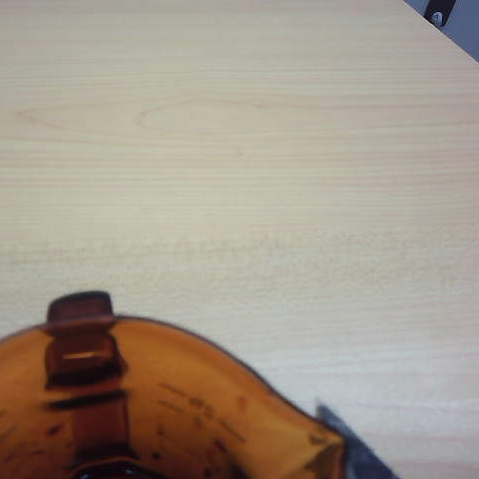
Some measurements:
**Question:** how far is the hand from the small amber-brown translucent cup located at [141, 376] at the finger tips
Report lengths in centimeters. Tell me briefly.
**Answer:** Straight-line range from the fingertips to the small amber-brown translucent cup located at [141, 376]: 2.1 centimeters.

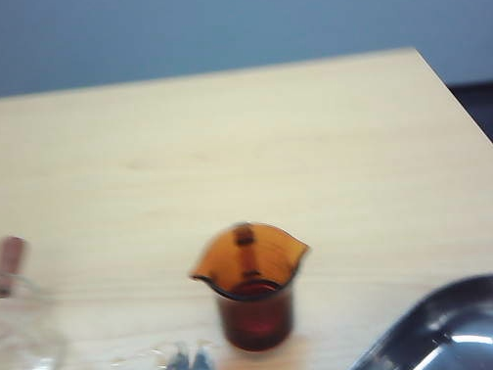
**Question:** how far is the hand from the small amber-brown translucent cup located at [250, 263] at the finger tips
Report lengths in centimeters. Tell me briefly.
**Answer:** Straight-line range from the fingertips to the small amber-brown translucent cup located at [250, 263]: 20.3 centimeters.

